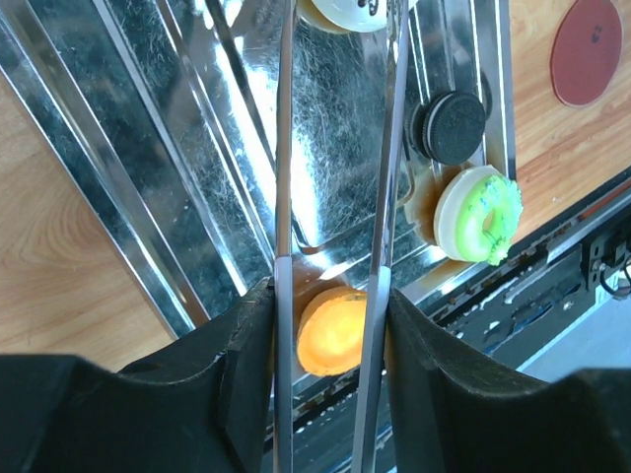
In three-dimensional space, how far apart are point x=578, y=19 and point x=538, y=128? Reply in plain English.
The estimated distance from point x=538, y=128 to point x=578, y=19 is 8.0 centimetres.
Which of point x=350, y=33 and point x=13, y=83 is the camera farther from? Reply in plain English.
Seen from the camera, of point x=350, y=33 and point x=13, y=83 the further one is point x=350, y=33.
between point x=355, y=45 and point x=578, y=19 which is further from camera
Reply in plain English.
Of point x=355, y=45 and point x=578, y=19, the more remote from the camera is point x=578, y=19.
